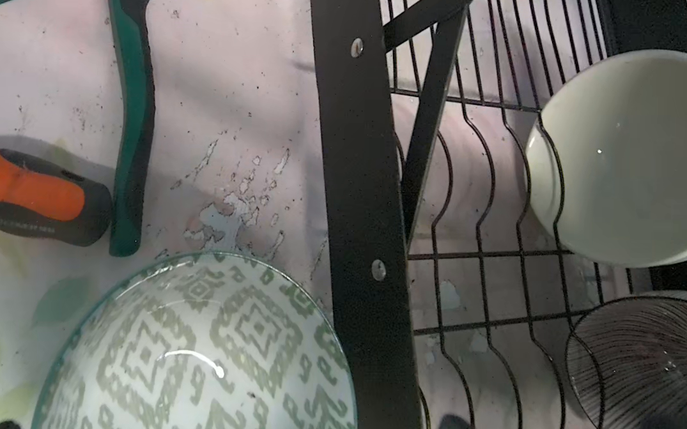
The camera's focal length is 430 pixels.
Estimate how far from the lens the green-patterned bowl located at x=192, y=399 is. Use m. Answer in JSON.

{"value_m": 0.188}

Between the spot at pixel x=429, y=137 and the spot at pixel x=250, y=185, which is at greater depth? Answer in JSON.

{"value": "spot at pixel x=250, y=185"}

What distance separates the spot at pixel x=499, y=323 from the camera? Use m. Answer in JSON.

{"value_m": 0.320}

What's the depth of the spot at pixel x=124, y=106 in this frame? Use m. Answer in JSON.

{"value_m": 0.190}

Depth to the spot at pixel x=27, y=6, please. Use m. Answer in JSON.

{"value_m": 0.167}

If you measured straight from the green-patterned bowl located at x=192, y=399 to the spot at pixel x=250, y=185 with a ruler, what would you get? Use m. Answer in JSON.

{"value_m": 0.102}

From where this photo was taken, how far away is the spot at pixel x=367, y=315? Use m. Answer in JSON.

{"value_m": 0.201}

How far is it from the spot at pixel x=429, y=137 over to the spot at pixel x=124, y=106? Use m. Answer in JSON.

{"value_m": 0.140}

